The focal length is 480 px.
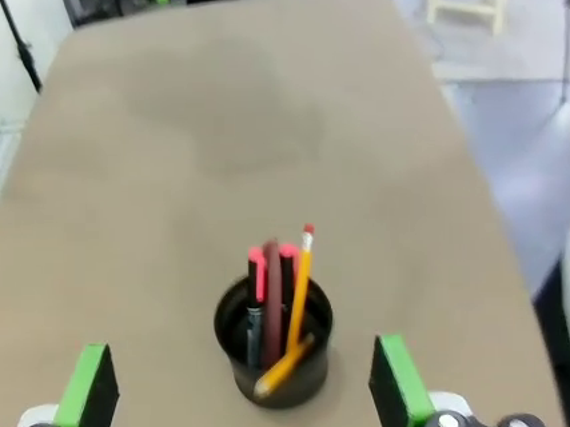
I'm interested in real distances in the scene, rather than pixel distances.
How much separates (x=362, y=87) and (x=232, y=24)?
27.3 cm

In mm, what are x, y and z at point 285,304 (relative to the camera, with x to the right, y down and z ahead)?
(1, 67, 353)

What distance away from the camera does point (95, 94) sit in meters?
0.67

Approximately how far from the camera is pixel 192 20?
0.79 meters

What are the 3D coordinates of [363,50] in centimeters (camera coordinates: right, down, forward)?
(12.2, -24.5, 69.9)

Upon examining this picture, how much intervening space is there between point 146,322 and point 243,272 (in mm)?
106

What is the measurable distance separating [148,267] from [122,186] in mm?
126

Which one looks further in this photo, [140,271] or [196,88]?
[196,88]

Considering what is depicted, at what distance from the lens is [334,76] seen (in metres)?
0.66

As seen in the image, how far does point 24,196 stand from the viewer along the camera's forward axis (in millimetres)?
552

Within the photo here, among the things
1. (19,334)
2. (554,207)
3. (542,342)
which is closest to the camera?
(542,342)

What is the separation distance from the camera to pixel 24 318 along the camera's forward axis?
17.56 inches

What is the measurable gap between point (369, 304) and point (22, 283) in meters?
0.37

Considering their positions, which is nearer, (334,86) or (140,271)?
(140,271)

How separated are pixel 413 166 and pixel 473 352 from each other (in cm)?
22.9

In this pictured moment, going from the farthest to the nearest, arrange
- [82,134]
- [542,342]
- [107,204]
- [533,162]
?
[533,162] → [82,134] → [107,204] → [542,342]

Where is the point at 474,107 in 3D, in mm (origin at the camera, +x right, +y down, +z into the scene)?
(860, -472, 2045)

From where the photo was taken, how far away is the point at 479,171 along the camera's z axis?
1.757 feet

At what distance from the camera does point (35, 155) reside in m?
0.60

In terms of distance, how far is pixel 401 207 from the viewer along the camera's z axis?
1.674 feet

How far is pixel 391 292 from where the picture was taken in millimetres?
447

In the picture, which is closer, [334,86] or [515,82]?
[334,86]

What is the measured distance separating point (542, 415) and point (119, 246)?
17.74 inches
